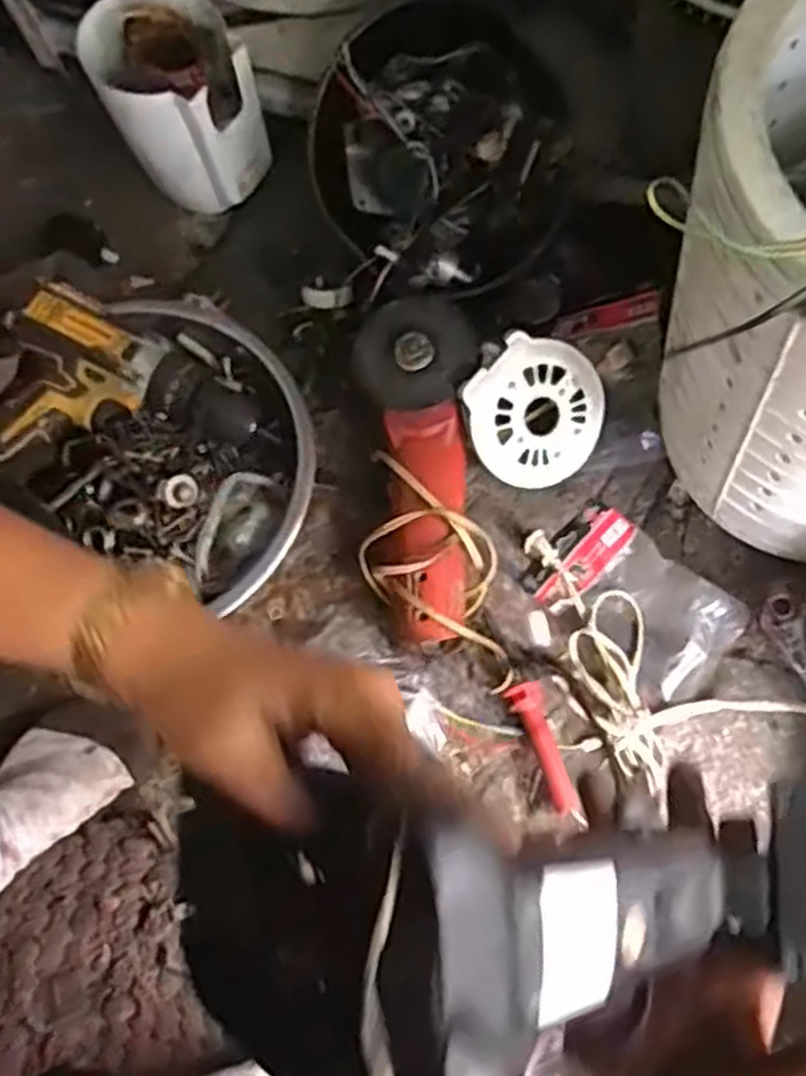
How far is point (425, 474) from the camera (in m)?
0.669
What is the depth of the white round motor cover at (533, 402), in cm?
72.0
